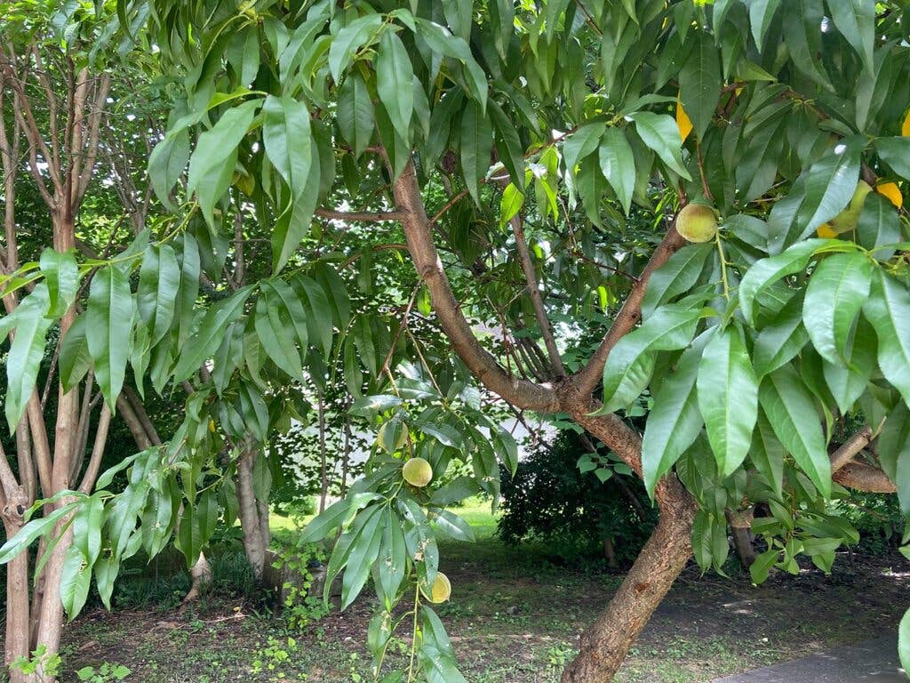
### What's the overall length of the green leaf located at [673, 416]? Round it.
around 15 centimetres

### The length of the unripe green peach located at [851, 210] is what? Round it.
around 6 centimetres

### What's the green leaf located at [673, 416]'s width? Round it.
around 5 centimetres

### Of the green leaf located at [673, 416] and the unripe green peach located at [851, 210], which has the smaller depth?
the green leaf

